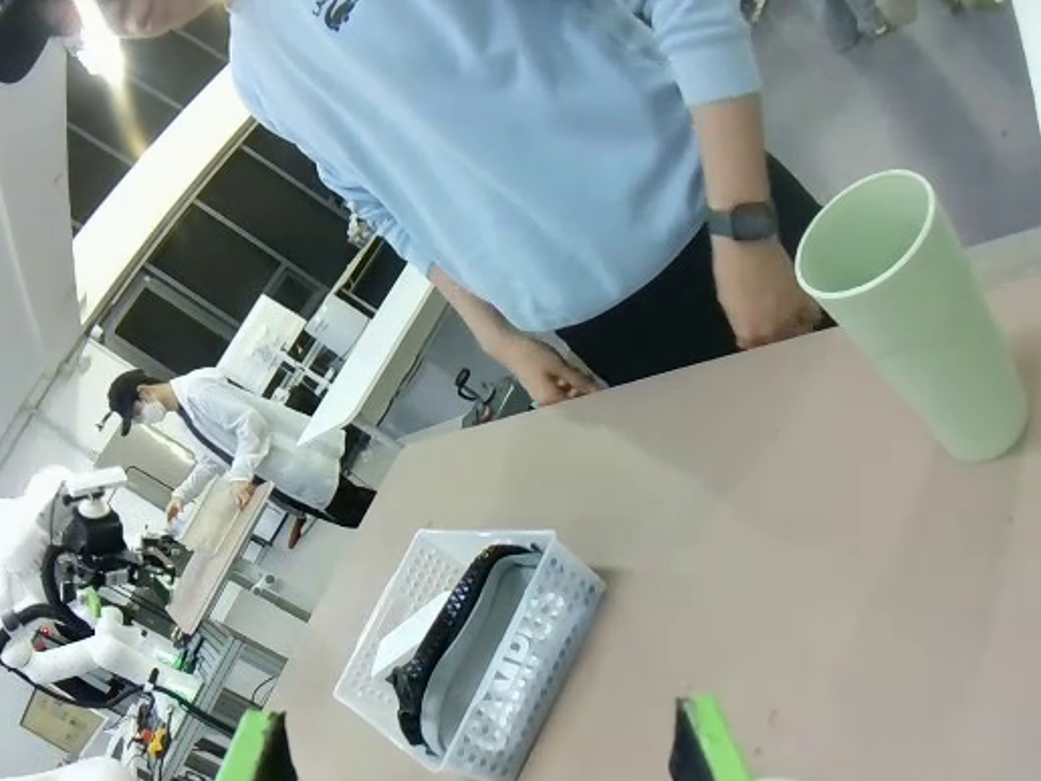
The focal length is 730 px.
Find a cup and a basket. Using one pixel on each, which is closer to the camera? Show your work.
Cup: at (878, 239), depth ≈ 33.0 cm
Basket: at (489, 751), depth ≈ 54.8 cm
Depths: 33.0 < 54.8
Closer to the camera: cup
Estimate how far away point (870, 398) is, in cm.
44.8
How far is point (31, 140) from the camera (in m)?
2.716
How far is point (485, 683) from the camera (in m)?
0.547
